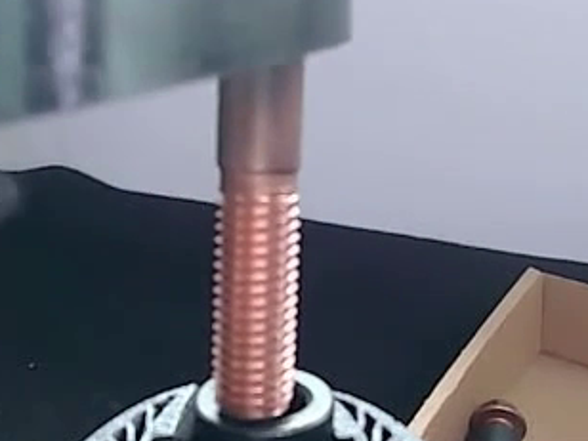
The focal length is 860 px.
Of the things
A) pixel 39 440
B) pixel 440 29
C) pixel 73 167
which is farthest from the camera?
pixel 73 167

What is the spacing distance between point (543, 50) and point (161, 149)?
0.788 feet

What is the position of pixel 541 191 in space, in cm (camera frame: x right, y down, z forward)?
(13.5, -1.5, 47.7)

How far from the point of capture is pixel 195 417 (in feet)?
0.379

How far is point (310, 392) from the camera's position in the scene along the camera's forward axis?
0.119m

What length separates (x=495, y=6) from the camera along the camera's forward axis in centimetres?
44.8

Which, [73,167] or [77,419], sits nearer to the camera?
[77,419]

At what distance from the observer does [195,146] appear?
545 millimetres

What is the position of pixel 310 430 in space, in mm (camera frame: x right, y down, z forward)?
(2, 27, 112)

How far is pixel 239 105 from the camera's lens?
10.4 cm

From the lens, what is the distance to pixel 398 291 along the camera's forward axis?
457 mm

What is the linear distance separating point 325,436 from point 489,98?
1.241 ft

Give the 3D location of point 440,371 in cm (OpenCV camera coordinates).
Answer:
(6.6, 6.9, 39.1)

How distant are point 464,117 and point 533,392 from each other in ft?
0.557

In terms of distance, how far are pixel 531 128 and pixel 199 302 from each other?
0.651 feet

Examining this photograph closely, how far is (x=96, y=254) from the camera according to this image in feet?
1.630

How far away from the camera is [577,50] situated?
0.443 m

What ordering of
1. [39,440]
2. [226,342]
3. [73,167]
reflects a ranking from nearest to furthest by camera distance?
[226,342] → [39,440] → [73,167]

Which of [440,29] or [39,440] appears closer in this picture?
[39,440]

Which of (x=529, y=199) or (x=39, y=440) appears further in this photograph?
(x=529, y=199)

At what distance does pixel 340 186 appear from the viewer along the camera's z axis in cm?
51.8

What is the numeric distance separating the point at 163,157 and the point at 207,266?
105 millimetres

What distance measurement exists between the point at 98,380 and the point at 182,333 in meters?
0.052
